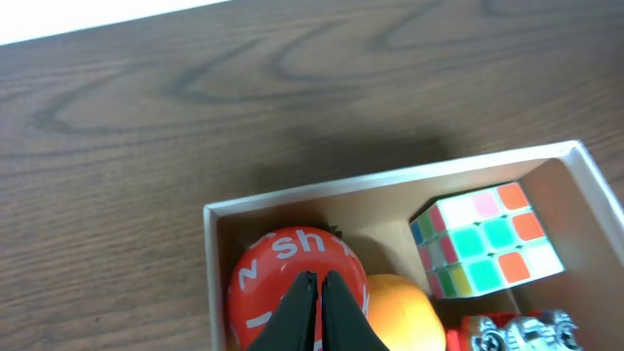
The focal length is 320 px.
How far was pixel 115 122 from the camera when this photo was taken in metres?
0.27

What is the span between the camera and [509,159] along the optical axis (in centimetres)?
16.1

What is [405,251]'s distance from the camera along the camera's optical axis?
0.765 ft

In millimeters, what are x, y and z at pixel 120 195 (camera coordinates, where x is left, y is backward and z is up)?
(153, -246, -15)

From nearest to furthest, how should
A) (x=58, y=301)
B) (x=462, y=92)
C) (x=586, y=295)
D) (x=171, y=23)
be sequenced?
(x=586, y=295), (x=58, y=301), (x=462, y=92), (x=171, y=23)

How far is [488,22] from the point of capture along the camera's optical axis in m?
0.33

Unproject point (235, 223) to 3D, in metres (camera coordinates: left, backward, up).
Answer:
(0.039, -0.155, -0.023)

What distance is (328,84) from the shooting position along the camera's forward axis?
29.4 cm

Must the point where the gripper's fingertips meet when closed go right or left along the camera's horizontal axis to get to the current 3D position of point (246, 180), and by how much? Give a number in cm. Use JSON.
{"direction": "left", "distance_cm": 5.4}

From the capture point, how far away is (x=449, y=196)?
19.4 cm

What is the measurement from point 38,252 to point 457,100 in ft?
1.18

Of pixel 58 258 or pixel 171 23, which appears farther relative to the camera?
pixel 171 23

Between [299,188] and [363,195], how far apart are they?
0.03 m

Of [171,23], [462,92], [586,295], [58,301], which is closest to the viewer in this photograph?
[586,295]

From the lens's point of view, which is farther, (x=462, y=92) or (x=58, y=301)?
(x=462, y=92)

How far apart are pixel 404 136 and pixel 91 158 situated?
0.26 meters

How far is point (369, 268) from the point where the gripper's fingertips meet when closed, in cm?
14.2

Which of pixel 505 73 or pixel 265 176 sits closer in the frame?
pixel 265 176

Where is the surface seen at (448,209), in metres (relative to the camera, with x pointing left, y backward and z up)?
(-0.079, -0.187, -0.019)

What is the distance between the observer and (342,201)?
16.0 cm

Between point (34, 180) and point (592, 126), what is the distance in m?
0.48

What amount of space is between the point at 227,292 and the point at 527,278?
0.522 ft

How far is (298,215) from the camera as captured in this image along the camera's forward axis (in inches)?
6.58

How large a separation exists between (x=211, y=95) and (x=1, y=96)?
18.6cm

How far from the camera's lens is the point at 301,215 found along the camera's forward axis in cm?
16.9

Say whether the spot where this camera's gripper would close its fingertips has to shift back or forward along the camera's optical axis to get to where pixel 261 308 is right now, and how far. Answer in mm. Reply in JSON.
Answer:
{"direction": "forward", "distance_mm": 20}

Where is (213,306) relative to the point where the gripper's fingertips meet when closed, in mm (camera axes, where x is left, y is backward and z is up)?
(40, -30, -18)
